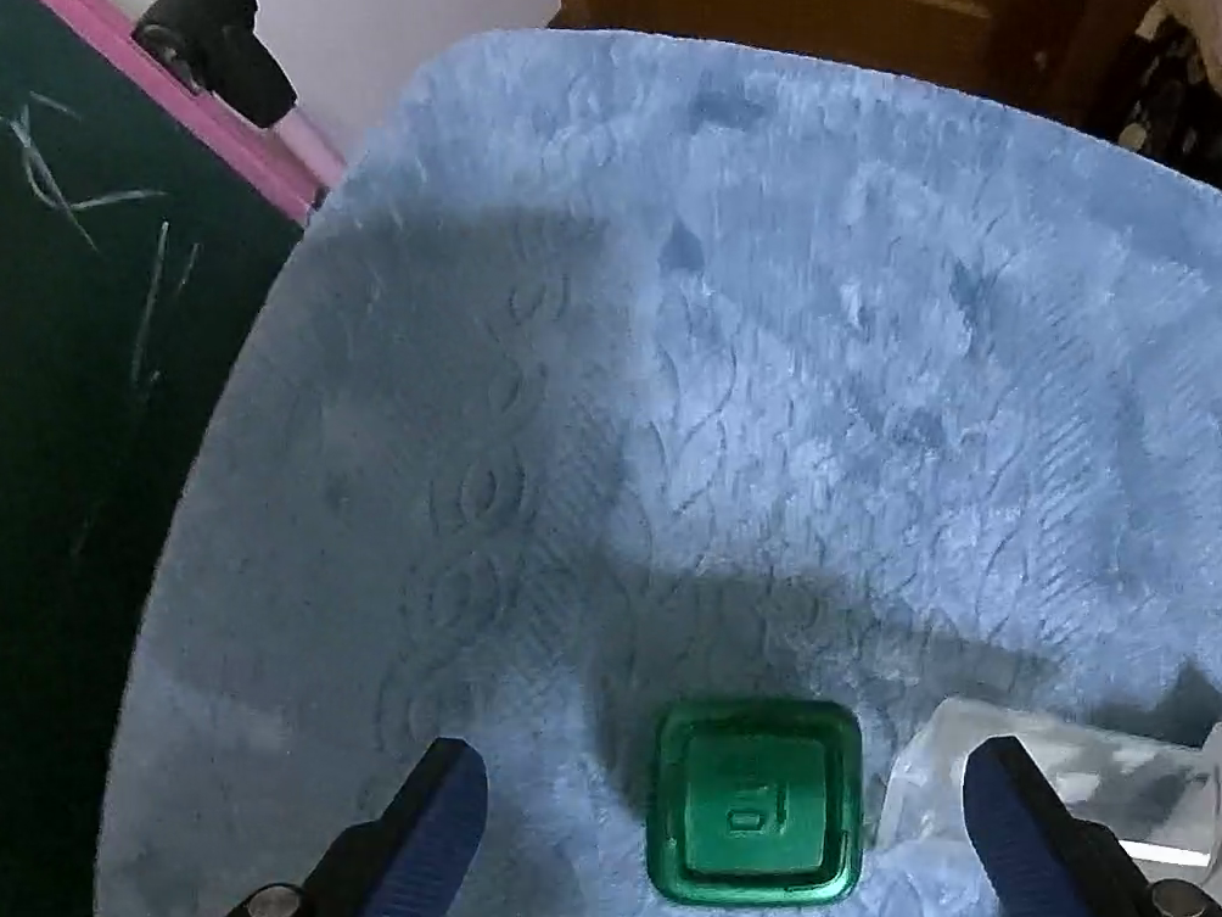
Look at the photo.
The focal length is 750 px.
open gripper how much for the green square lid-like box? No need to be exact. About 36 mm
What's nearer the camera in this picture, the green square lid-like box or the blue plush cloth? The green square lid-like box
